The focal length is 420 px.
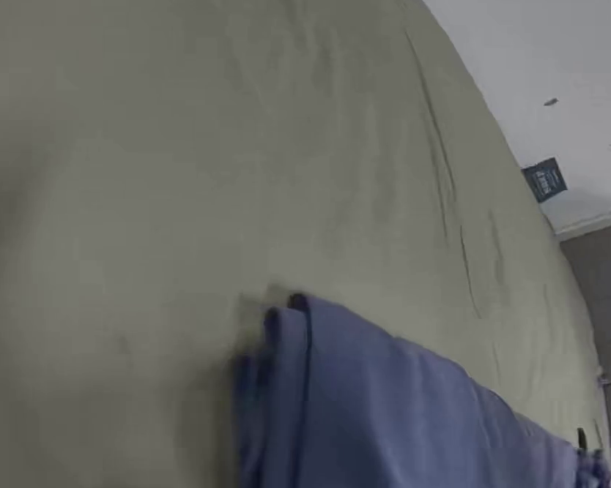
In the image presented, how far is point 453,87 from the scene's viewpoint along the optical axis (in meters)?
0.65

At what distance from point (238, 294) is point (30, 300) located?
0.07 m

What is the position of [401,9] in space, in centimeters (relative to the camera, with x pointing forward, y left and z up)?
(57.8, -12.6, 36.8)

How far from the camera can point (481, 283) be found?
358 mm

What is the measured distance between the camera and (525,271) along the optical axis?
56.7cm

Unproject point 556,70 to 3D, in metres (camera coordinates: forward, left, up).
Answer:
(1.024, -0.684, 0.557)

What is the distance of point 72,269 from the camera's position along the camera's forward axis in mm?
98

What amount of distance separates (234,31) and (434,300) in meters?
0.20

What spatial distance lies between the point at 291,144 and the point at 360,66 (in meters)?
0.15

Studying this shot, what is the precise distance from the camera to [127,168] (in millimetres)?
123

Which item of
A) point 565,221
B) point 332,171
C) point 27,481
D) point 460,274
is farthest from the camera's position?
point 565,221

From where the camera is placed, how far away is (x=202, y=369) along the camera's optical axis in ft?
0.38

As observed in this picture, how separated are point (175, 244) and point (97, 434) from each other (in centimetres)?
6.0

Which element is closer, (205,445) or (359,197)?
(205,445)

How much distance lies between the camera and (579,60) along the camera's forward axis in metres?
0.98

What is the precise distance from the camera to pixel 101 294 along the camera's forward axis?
0.10 m

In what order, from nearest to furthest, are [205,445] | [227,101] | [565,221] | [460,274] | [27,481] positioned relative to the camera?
[27,481] → [205,445] → [227,101] → [460,274] → [565,221]

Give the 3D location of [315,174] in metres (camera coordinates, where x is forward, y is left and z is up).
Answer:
(0.202, -0.004, 0.034)

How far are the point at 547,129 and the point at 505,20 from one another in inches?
16.30

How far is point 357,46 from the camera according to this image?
1.065 ft

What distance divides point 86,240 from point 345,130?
175mm

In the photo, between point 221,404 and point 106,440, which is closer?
point 106,440
